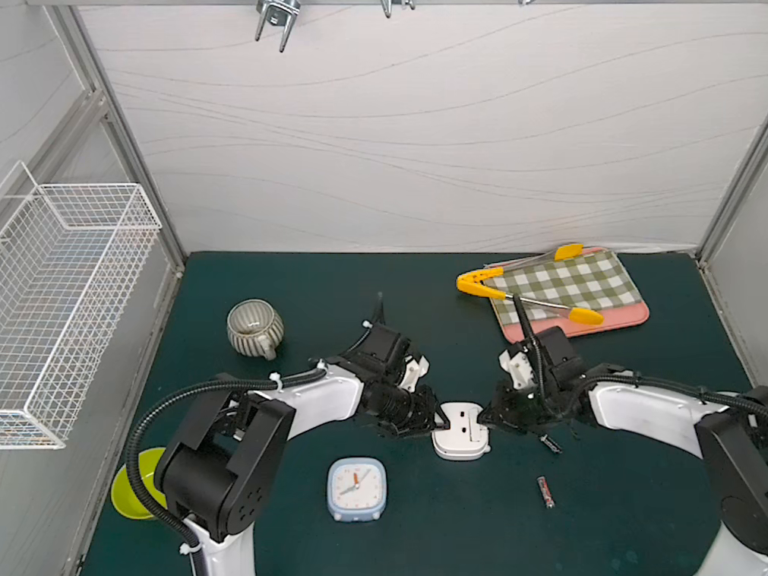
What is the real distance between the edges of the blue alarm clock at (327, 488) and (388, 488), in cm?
9.6
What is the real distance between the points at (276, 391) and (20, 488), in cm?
43.2
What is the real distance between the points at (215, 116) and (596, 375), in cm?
80.1
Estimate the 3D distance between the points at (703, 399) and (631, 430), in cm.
11.4
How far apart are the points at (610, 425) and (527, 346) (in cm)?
16.4
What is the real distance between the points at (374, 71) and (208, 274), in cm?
57.4
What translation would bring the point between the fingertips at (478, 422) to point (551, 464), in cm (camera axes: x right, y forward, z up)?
12.5, 0.8, -7.4
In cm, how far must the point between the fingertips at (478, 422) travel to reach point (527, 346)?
20.8
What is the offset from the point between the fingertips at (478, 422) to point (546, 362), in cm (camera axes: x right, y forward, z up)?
7.8, -16.2, 11.7
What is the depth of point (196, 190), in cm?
113.4
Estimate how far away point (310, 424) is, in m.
0.616
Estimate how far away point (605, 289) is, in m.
1.172
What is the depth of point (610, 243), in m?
1.263
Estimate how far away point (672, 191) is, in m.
1.155
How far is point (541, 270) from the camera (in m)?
1.193
